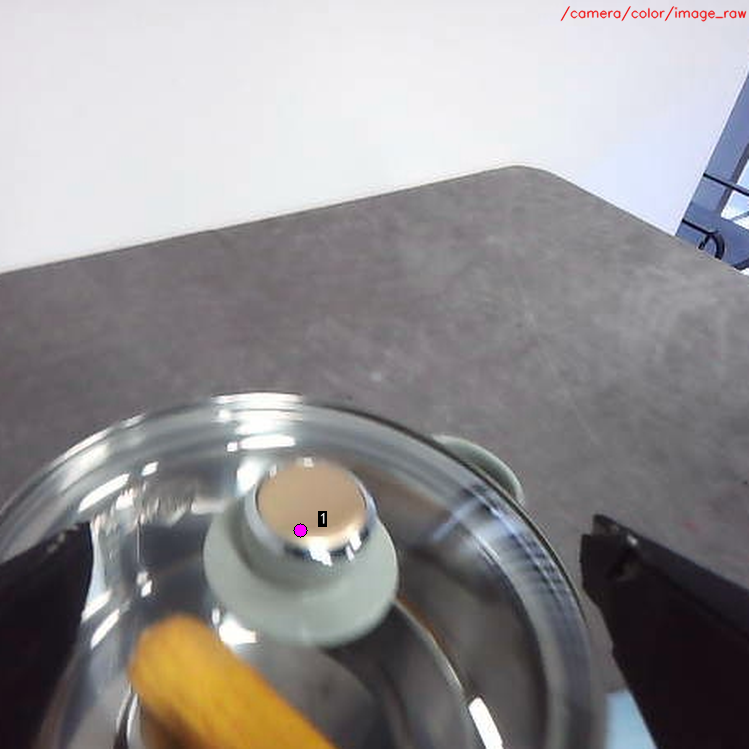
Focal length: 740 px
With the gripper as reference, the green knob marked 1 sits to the left.
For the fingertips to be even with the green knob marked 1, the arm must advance 104 mm.
